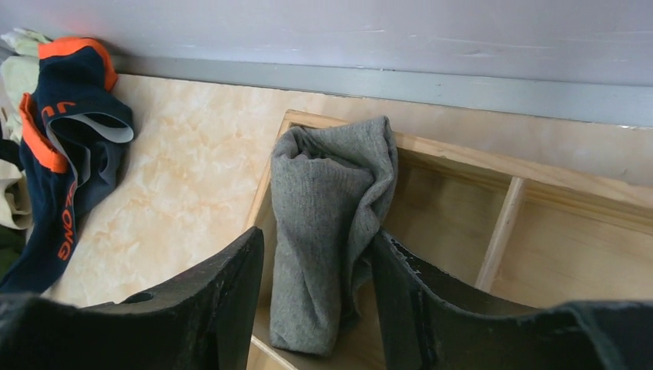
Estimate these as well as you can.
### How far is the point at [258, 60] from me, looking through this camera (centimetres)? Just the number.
28.4

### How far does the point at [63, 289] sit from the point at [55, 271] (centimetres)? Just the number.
2.3

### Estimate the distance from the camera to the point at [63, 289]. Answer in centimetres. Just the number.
35.2

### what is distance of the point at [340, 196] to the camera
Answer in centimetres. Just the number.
14.1

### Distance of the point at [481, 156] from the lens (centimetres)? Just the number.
12.4

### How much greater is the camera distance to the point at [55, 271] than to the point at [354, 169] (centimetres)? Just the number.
21.2

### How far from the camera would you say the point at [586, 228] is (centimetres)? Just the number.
13.9

